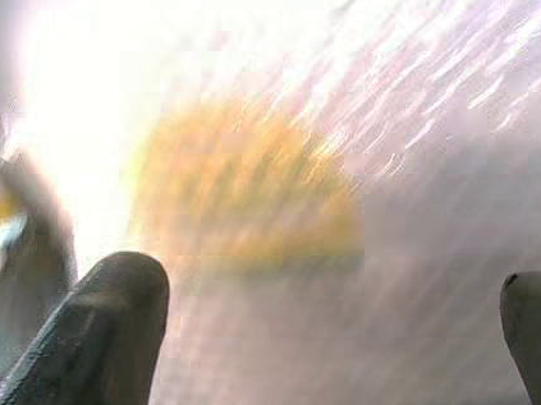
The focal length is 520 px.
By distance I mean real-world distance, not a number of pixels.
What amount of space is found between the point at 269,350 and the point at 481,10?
5.37 inches

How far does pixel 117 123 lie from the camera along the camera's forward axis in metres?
0.163

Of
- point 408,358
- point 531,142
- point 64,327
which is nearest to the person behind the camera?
point 64,327

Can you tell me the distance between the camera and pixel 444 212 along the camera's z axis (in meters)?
0.151

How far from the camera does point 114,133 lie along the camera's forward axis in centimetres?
16.4

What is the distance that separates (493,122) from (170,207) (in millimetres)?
100

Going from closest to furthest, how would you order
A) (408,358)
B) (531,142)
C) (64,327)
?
(64,327) < (531,142) < (408,358)

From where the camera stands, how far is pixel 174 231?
0.569ft

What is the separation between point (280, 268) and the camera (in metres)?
0.177

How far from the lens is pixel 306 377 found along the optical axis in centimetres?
20.3

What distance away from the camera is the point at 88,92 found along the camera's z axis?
162mm

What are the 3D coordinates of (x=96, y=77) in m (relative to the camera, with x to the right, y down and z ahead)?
(-0.052, -0.037, 0.159)

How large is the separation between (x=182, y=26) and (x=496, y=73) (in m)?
0.085

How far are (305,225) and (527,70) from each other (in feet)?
0.252

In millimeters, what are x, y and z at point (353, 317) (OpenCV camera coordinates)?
(30, 42, 184)

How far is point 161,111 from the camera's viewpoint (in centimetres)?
15.7

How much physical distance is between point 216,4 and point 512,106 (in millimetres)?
83

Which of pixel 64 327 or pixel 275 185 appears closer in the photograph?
pixel 64 327

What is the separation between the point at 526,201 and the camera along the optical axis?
0.471 ft

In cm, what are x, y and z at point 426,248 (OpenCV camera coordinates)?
(4.9, 1.5, 16.0)

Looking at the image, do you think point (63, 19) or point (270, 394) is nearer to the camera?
point (63, 19)

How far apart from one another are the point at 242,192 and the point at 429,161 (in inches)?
2.26

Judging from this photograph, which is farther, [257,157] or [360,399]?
[360,399]
